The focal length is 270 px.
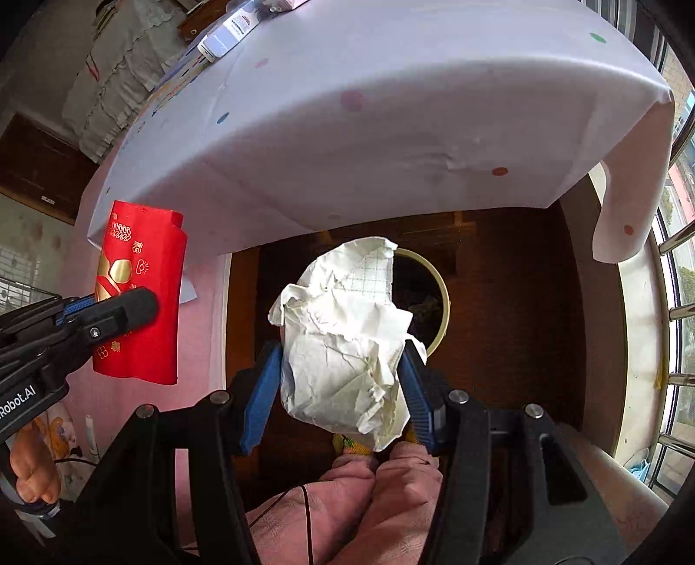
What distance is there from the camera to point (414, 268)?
53.4 cm

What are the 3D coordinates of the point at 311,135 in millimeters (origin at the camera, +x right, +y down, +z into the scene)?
(-16, -77, 135)

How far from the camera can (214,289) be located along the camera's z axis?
58.8cm

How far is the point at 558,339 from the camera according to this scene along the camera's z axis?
20.22 inches

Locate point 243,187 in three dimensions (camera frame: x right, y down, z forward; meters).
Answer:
(-0.072, -0.064, 0.184)

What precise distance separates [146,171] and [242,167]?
0.131 meters

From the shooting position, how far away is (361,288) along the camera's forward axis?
4.51 inches

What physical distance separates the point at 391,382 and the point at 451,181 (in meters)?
0.143

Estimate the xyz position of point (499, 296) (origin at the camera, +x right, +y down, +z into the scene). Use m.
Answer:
(0.420, 0.062, 0.615)

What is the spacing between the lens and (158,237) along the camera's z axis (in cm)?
11.8

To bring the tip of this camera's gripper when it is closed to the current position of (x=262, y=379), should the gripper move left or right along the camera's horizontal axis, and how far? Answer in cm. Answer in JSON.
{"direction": "left", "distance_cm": 2.9}

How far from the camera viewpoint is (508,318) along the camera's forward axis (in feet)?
1.938

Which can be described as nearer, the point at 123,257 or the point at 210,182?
the point at 123,257

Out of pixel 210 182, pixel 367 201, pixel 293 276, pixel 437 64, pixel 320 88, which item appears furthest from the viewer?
pixel 293 276

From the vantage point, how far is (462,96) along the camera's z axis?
10.0 cm

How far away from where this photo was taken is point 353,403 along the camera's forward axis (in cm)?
9.5

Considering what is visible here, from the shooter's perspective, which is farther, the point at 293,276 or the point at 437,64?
the point at 293,276

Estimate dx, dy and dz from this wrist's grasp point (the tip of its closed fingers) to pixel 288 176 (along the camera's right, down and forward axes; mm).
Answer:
(-37, -103, 44)

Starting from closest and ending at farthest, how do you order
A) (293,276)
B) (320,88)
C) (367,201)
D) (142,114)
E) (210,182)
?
(320,88) < (210,182) < (367,201) < (142,114) < (293,276)

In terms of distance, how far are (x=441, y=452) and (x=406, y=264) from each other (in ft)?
1.620

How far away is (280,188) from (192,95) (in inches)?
6.57

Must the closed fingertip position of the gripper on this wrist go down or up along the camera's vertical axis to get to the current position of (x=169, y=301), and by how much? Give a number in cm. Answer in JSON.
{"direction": "up", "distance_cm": 2.0}

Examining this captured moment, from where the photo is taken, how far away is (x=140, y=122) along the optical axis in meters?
0.302

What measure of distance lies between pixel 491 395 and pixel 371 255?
675 millimetres

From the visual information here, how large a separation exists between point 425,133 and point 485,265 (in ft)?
2.052

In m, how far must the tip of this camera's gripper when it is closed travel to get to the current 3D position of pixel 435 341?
0.364

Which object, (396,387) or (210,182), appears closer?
(396,387)
